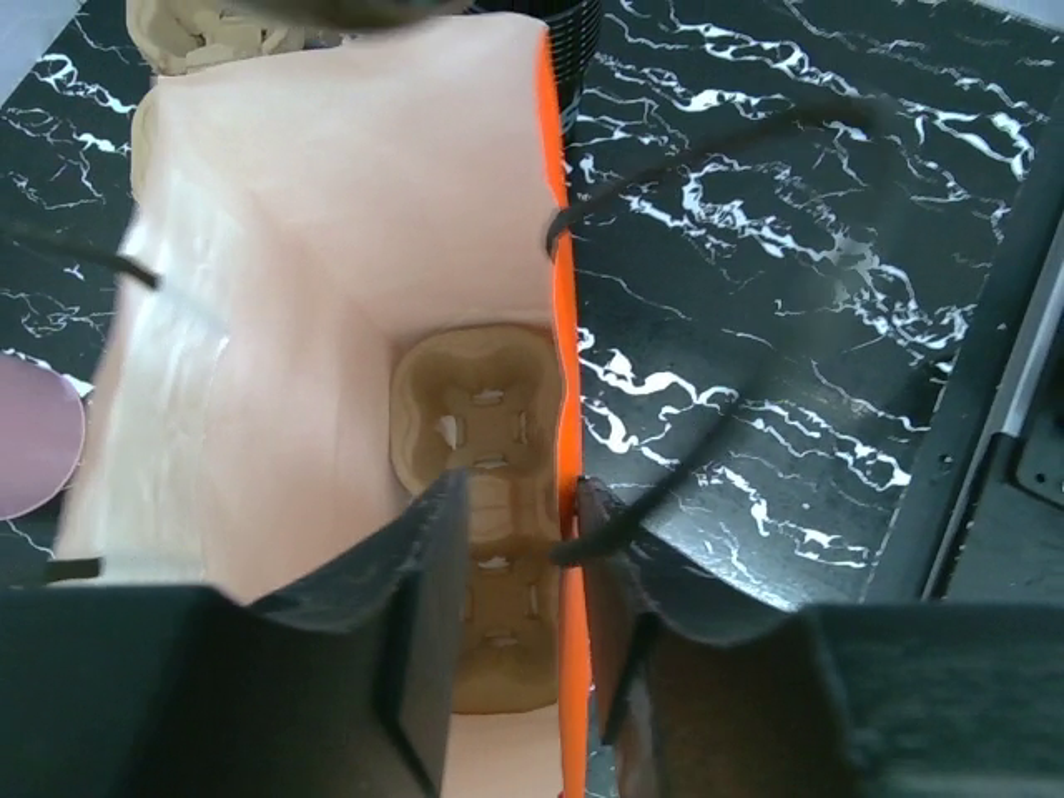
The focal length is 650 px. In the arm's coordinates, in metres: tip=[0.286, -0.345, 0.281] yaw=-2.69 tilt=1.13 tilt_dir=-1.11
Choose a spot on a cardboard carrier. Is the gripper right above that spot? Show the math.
Cardboard carrier: pixel (341, 270)
Going straight down, the gripper lands at: (533, 547)
Error right in the image ≈ -0.086 m
Error up in the image ≈ 0.113 m
Image right, in the arm's axes = (cos(yaw), sin(yaw)) = (cos(-2.69), sin(-2.69)) = (-0.900, -0.436)
Image up, in the arm's axes = (-sin(yaw), cos(yaw)) = (0.436, -0.900)
Move = error right * image right + error up * image up = -0.086 * (-0.900, -0.436) + 0.113 * (0.436, -0.900) = (0.127, -0.064) m
New position = tip + move = (0.286, -0.345) + (0.127, -0.064) = (0.413, -0.409) m
Distance to move = sqrt(0.127^2 + (-0.064)^2) = 0.142 m
Lined up (within 0.02 m)? 0.142 >= 0.02, so no
